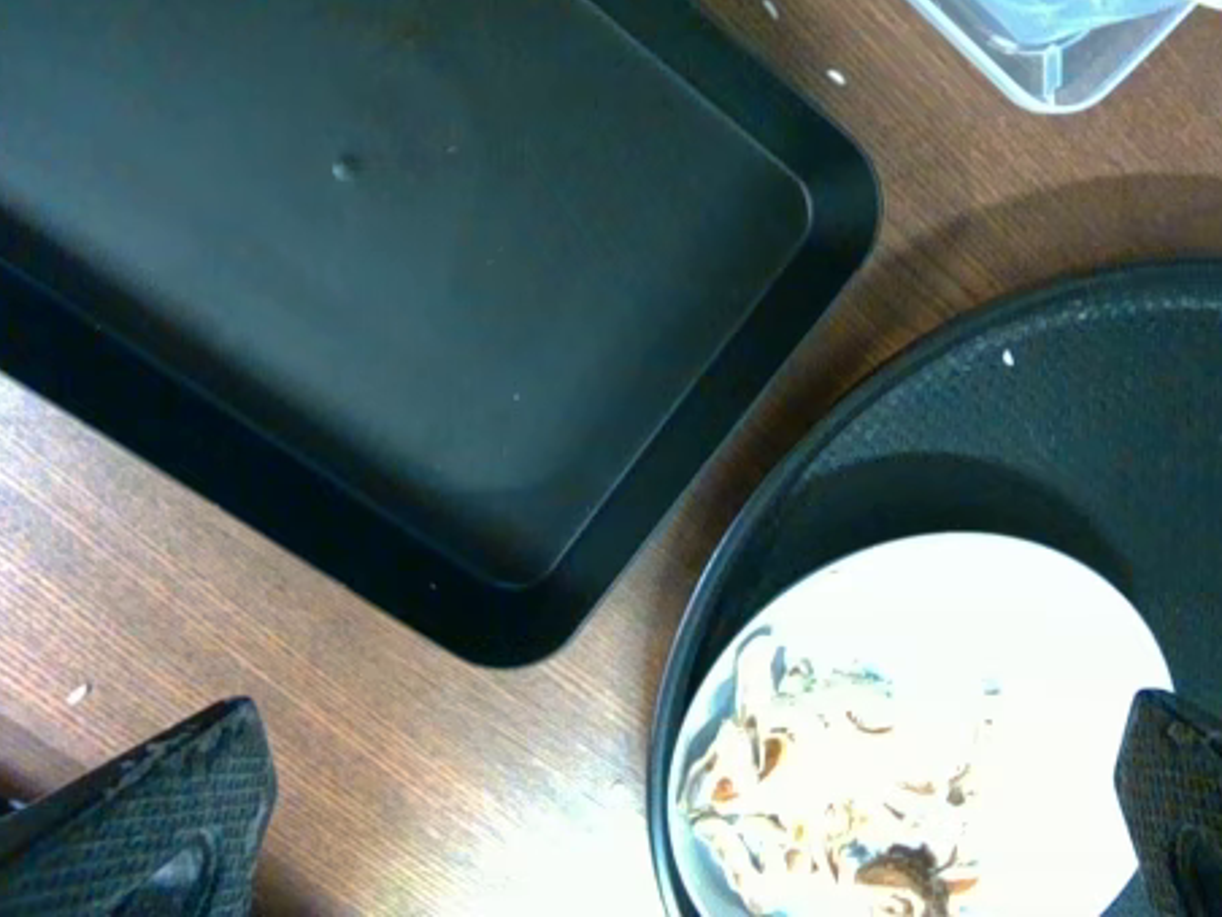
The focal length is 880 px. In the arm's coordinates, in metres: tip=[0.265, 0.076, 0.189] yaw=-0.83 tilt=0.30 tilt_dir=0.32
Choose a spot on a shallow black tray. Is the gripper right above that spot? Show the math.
Shallow black tray: pixel (404, 228)
Spot straight below the gripper: (628, 422)
Error right in the picture ≈ -0.068 m
Error up in the picture ≈ 0.062 m
Picture right, in the arm's axes = (cos(yaw), sin(yaw)) = (cos(-0.83), sin(-0.83)) = (0.675, -0.738)
Picture up, in the arm's axes = (-sin(yaw), cos(yaw)) = (0.738, 0.675)
Move = error right · picture right + error up · picture up = -0.068 · (0.675, -0.738) + 0.062 · (0.738, 0.675) = (0.000, 0.092) m
Goal = tip + move = (0.265, 0.076) + (0.000, 0.092) = (0.265, 0.168) m
Distance to move = √(0.000² + 0.092²) = 0.092 m
Lined up (within 0.02 m)? 0.092 ≥ 0.02, so no
